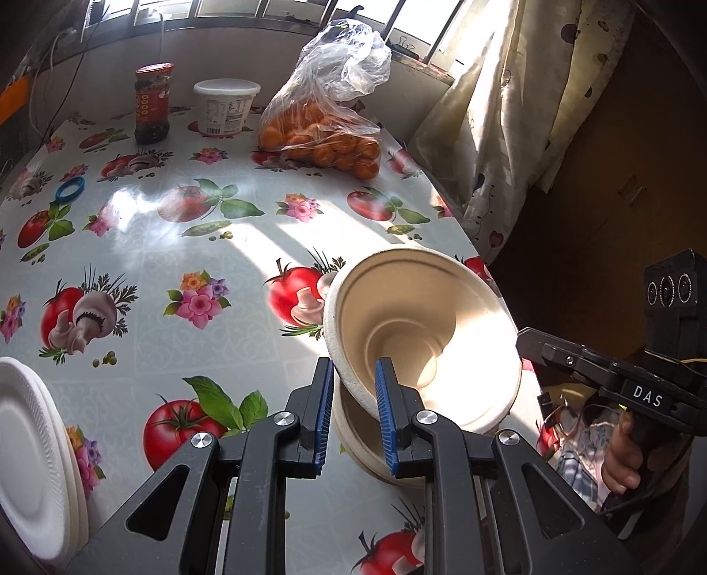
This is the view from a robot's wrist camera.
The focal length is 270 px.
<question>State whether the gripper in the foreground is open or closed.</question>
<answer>Partly open</answer>
<question>What's the distance to the fruit-print oilcloth at (176, 265) from the camera position (mm)? No need to be exact. Say it as you would aloud.</question>
<answer>two hundred seventeen millimetres</answer>
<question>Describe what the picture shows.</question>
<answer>A gripper reaches toward beige bowls on a table with a patterned cloth, with white plates, a jar, a white tub and a bag of orange fruit also on it, while a hand holds another device at the right.</answer>
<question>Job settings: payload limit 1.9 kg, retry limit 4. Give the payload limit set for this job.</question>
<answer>1.9 kg</answer>
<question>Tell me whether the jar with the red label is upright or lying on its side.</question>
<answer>The jar is standing upright.</answer>
